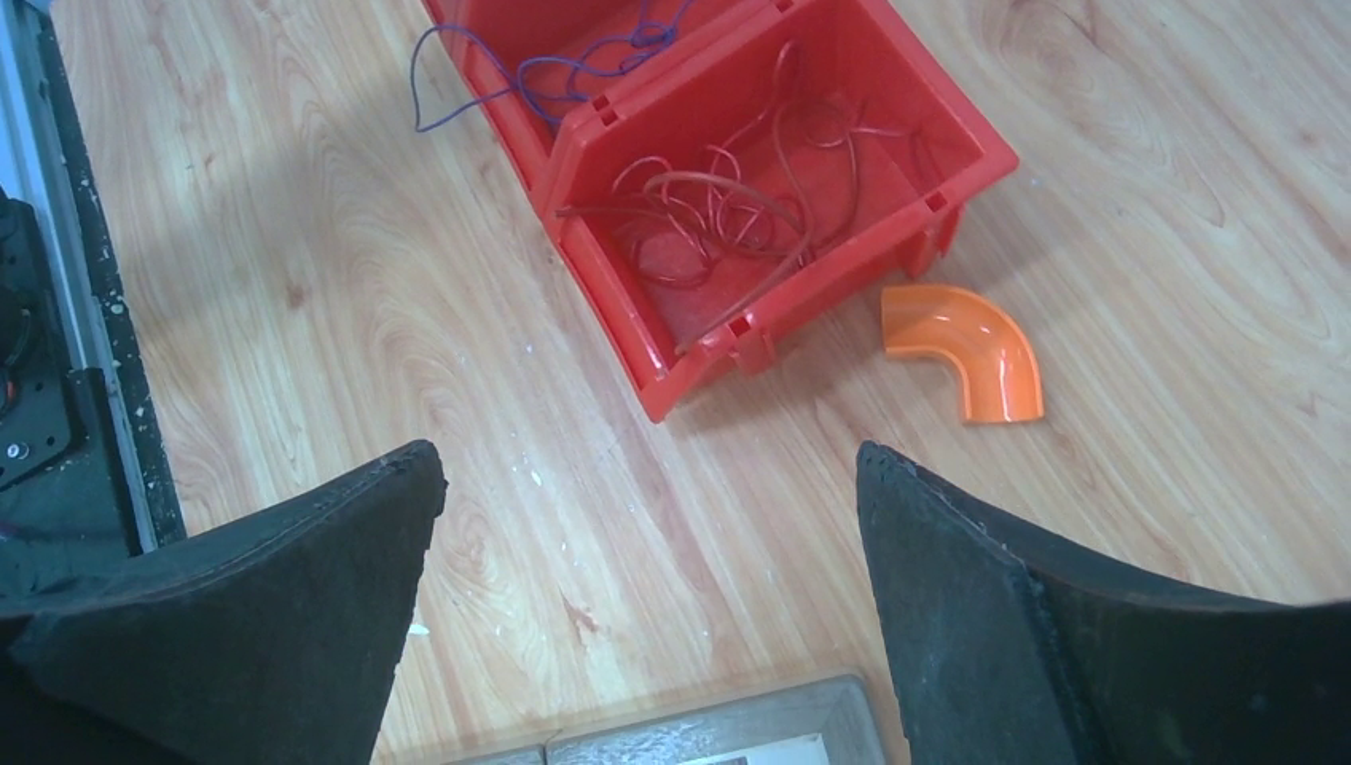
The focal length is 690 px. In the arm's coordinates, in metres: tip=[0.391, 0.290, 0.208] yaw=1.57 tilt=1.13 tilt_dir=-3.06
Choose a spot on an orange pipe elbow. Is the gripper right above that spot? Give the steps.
Orange pipe elbow: at (945, 325)
Going straight down, the gripper lands at: (732, 509)
Error right in the image ≈ 0.103 m
Error up in the image ≈ 0.080 m
Image right, in the arm's axes = (cos(yaw), sin(yaw)) = (cos(1.57), sin(1.57)) = (0.001, 1.000)
Image up, in the arm's axes = (-sin(yaw), cos(yaw)) = (-1.000, 0.001)
Move = error right * image right + error up * image up = 0.103 * (0.001, 1.000) + 0.080 * (-1.000, 0.001) = (-0.080, 0.103) m
Goal = tip + move = (0.391, 0.290) + (-0.080, 0.103) = (0.311, 0.393) m
Length of the move = sqrt((-0.080)^2 + 0.103^2) = 0.130 m
Lined up (within 0.02 m)? 0.130 >= 0.02, so no
